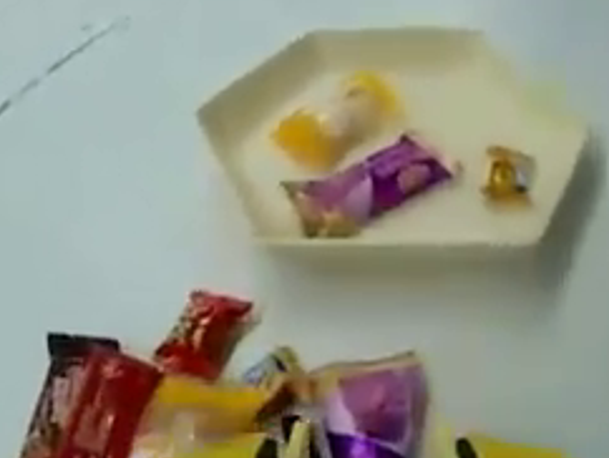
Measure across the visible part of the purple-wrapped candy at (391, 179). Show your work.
Actual span ≈ 7.8 cm
Edges: (300, 215), (443, 159)
Apparent span = sqrt((443 - 300)^2 + (215 - 159)^2) = 154 px
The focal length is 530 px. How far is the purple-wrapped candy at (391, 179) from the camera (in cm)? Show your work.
Distance from the camera = focal length * actual span / apparent span = 530 * 7.8 / 154 = 26.8 cm
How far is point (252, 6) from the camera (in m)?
0.48
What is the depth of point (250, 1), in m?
0.48
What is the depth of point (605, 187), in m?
0.28
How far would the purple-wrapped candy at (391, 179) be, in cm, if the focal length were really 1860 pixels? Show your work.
Distance from the camera = focal length * actual span / apparent span = 1860 * 7.8 / 154 = 94.2 cm
